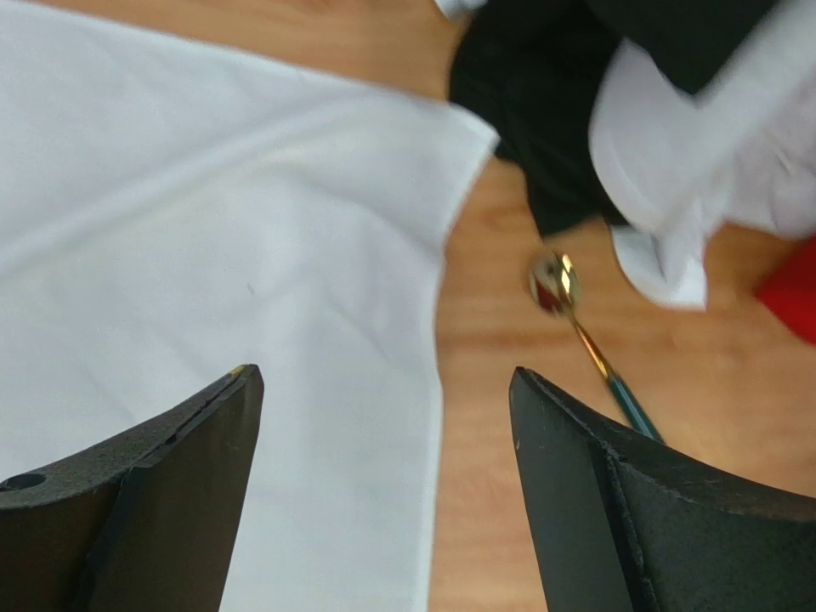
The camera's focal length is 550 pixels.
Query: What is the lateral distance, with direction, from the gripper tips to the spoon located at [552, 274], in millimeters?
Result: right by 124 mm
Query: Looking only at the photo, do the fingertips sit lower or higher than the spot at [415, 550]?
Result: higher
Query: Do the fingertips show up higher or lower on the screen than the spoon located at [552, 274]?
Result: lower
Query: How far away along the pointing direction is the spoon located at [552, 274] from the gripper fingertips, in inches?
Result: about 8.3 in
